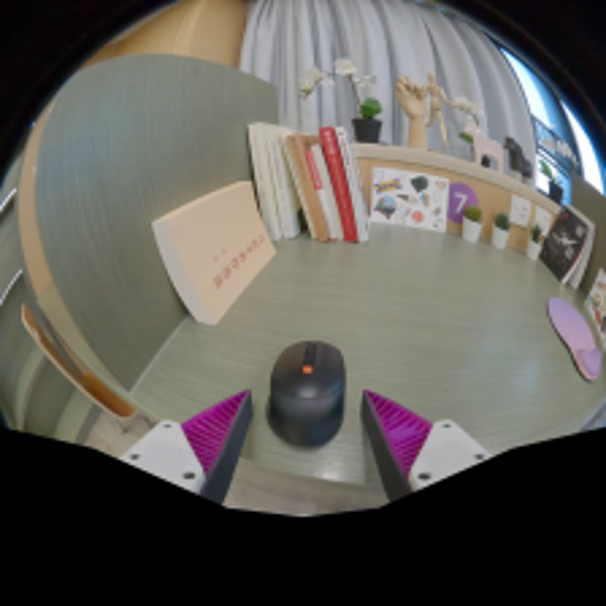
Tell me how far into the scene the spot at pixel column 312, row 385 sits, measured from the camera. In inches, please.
6.9 inches
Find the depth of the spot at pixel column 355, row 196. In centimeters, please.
41.7 centimeters
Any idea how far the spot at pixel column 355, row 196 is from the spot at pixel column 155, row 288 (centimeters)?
37.8 centimeters
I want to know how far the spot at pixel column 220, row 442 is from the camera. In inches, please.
3.6 inches
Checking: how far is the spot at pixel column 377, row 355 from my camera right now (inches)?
9.6 inches
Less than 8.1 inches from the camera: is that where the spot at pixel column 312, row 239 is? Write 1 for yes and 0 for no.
0
